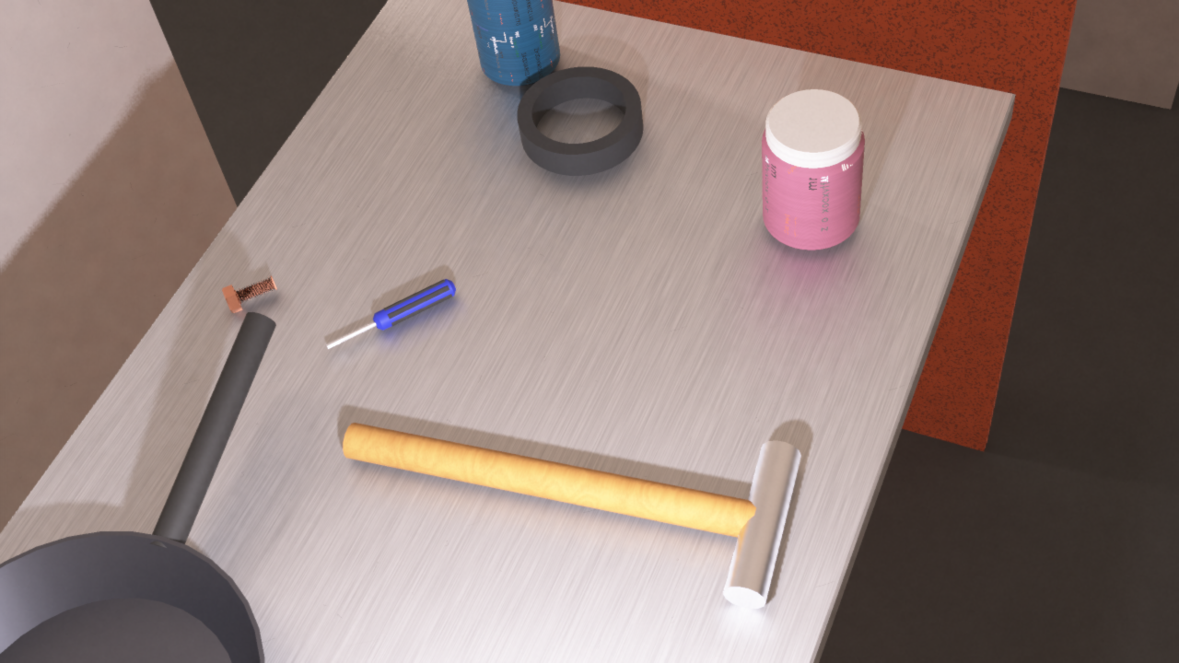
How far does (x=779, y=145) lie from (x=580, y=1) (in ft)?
2.23

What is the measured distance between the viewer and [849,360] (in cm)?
104.2

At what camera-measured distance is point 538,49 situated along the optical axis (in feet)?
3.99

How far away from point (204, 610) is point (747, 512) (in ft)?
1.16

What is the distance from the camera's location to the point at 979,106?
1.18 m

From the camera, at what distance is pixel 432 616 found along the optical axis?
3.125ft

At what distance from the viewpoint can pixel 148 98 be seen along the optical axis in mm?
1610

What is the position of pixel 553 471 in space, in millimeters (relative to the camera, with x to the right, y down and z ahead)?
(-24, 92, 980)

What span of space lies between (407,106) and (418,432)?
13.04 inches

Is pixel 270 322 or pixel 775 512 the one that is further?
pixel 270 322

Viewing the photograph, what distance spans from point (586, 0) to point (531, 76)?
1.467 feet

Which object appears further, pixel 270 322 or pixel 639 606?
pixel 270 322

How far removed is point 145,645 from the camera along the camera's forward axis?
956mm

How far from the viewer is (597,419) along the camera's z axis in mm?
1033

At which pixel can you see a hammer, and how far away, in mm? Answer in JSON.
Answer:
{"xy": [613, 494], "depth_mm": 967}

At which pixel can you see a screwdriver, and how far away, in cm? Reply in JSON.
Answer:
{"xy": [405, 308], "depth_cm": 109.3}

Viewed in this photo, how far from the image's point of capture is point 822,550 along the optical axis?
0.95 m

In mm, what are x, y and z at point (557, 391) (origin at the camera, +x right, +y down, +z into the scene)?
(-22, 43, 1050)

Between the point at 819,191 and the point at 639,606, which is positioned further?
the point at 819,191
